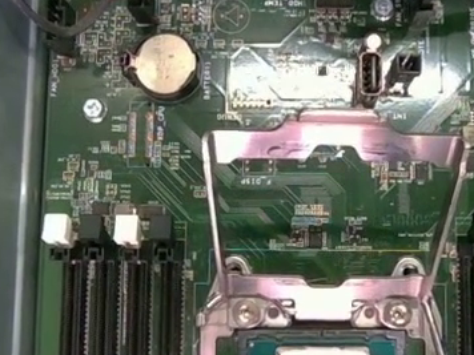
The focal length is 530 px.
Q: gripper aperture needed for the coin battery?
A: 2.2 centimetres
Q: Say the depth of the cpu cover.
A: 17.1 centimetres
